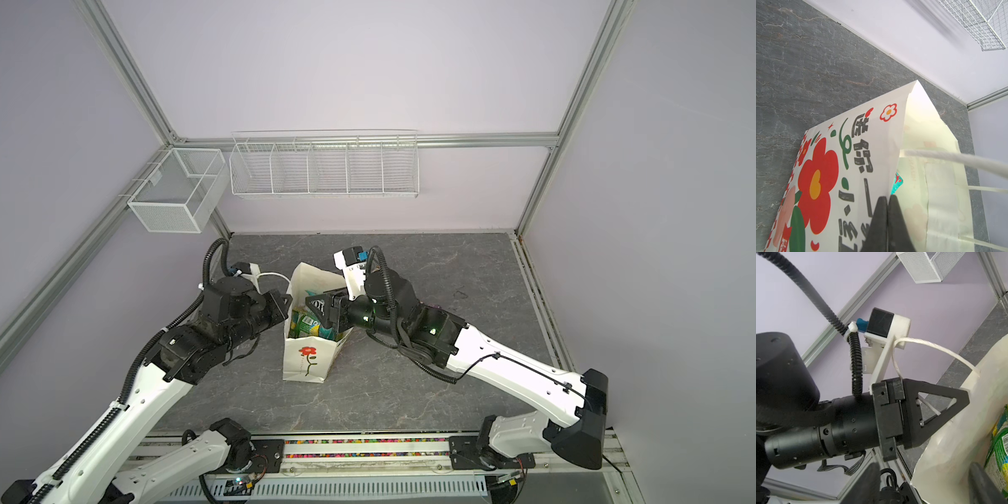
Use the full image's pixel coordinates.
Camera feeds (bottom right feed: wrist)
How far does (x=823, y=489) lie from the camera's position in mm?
733

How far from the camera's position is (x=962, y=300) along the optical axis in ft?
2.140

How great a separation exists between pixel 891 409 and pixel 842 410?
5.2 cm

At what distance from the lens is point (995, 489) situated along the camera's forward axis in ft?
0.216

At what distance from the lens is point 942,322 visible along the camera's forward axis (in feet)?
2.164

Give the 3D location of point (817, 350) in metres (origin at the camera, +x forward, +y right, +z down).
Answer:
(0.553, -0.168, -0.073)

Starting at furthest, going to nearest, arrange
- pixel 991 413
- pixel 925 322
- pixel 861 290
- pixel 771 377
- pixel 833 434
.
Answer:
pixel 925 322 > pixel 861 290 > pixel 991 413 > pixel 833 434 > pixel 771 377

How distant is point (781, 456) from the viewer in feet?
0.645

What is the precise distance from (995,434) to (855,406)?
222 millimetres

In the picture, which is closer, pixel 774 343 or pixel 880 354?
pixel 774 343

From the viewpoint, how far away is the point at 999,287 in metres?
0.650

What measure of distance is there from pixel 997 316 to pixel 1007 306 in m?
0.052

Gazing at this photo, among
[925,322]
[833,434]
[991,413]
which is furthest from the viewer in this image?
[925,322]

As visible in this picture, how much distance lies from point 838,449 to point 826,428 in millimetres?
23

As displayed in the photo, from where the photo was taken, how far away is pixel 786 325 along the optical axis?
539mm

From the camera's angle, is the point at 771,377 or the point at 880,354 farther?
the point at 880,354

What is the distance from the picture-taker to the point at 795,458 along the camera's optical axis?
197mm

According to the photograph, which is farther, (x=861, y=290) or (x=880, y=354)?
(x=861, y=290)

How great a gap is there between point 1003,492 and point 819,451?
23.1 cm

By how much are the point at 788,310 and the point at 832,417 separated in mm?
433

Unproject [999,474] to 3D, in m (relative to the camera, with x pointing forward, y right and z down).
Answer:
(0.225, 0.160, 0.124)

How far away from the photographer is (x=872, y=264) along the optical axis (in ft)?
1.758

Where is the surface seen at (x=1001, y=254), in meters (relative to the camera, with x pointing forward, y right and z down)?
(0.562, 0.427, -0.421)
